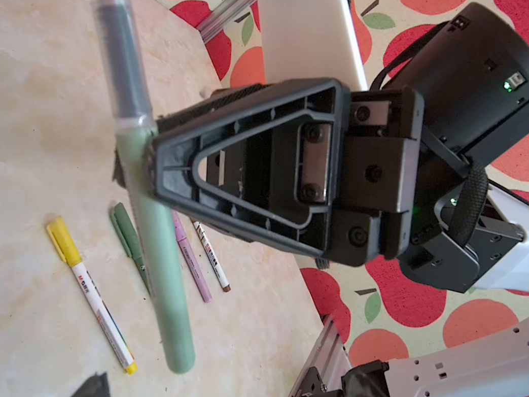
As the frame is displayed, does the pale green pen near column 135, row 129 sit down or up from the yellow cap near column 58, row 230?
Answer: Up
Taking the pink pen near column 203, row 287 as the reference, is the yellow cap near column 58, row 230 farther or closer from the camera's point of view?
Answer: Closer
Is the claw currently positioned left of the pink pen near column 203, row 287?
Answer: No
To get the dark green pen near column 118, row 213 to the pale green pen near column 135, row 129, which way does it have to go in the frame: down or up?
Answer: Up
